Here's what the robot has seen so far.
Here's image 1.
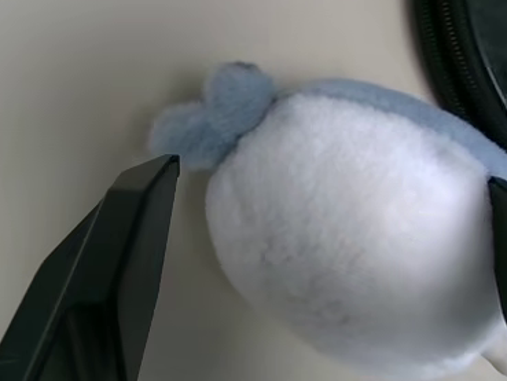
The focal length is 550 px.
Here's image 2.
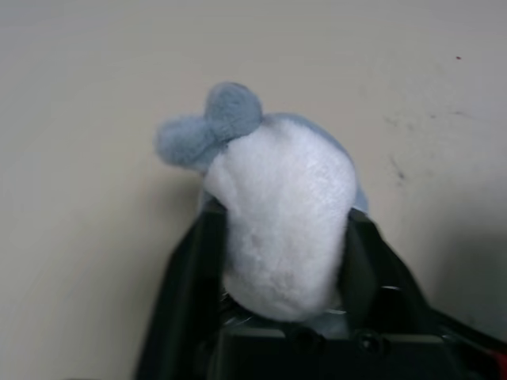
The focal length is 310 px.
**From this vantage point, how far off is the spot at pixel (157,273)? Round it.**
17 cm

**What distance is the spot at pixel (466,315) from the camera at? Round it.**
17 cm

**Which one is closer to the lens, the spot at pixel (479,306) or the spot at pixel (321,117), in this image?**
The spot at pixel (479,306)

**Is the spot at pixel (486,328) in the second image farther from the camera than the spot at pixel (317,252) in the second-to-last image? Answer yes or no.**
Yes

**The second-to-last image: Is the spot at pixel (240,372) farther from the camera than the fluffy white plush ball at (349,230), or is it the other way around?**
The spot at pixel (240,372)

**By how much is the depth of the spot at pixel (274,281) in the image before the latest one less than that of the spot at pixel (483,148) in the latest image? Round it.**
11 cm

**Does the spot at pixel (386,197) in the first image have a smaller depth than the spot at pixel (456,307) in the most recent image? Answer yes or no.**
Yes

